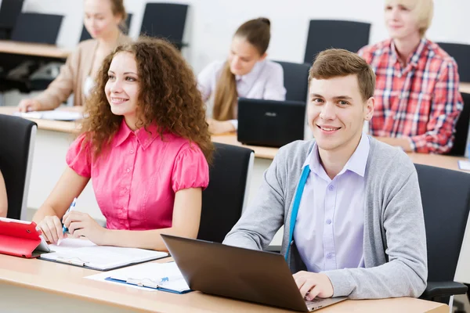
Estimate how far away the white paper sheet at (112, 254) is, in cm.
340.8
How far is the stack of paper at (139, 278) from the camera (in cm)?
319.1
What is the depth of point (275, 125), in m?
4.75
